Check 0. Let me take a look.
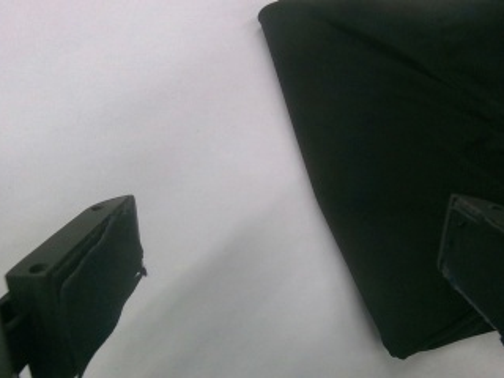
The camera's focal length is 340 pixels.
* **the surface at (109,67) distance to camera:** 186 millimetres
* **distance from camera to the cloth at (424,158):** 170 millimetres
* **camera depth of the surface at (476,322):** 132 millimetres
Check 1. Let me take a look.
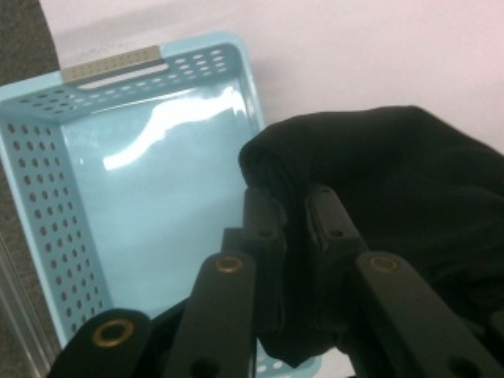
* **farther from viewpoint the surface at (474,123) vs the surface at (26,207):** the surface at (474,123)
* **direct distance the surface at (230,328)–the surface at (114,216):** 333 millimetres
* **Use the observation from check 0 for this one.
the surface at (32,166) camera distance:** 159 millimetres
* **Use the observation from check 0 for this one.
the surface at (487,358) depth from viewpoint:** 135 millimetres
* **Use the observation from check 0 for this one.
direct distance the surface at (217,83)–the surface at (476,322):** 162 millimetres
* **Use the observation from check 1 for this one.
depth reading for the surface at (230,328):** 54 millimetres
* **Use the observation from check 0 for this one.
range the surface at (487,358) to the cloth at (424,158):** 91 millimetres
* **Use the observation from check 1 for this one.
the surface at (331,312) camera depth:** 79 millimetres
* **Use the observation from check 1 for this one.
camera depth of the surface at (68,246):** 317 millimetres
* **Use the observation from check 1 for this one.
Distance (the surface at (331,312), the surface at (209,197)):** 285 millimetres
